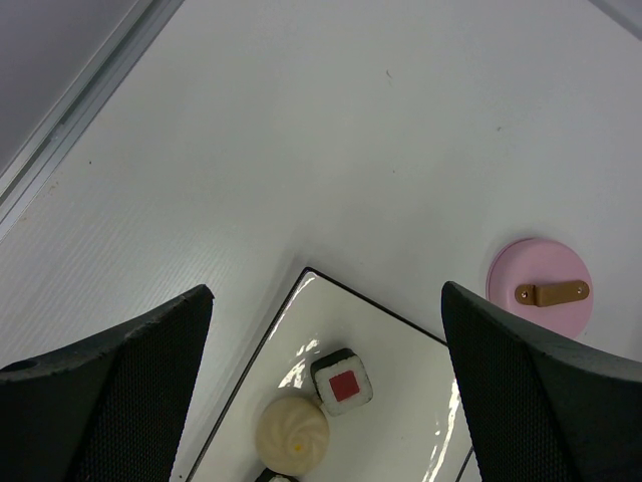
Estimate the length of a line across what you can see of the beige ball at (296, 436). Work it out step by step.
Actual size ≈ 5.6 cm
Opposite edges: (258, 427), (327, 444)
Apparent size = √((327 − 258)² + (444 − 427)²) = 71 px
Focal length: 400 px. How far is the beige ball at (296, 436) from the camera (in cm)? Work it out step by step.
Distance from the camera = focal length × actual size / apparent size = 400 × 5.6 / 71 = 31.5 cm
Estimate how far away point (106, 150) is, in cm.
32.9
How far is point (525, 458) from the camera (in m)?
0.085
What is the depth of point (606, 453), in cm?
6.3
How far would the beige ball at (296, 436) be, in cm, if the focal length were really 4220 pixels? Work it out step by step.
Distance from the camera = focal length × actual size / apparent size = 4220 × 5.6 / 71 = 332.8 cm
